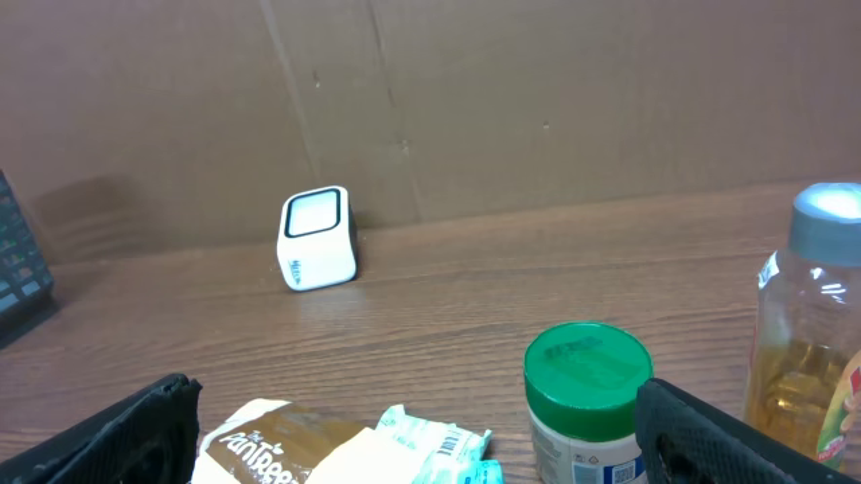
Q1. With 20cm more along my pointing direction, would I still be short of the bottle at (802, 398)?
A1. no

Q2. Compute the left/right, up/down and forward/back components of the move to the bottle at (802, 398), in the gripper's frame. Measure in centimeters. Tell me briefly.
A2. It's 17.3cm right, 7.8cm down and 8.1cm forward in the gripper's frame.

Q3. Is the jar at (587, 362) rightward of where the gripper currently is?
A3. yes

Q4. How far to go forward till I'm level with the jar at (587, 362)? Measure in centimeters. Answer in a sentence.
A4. The approach depth from the fingertips to the jar at (587, 362) is about 11.0cm.

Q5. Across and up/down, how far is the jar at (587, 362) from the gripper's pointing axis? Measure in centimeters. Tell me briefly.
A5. Shift 8.4cm right and 8.2cm down.

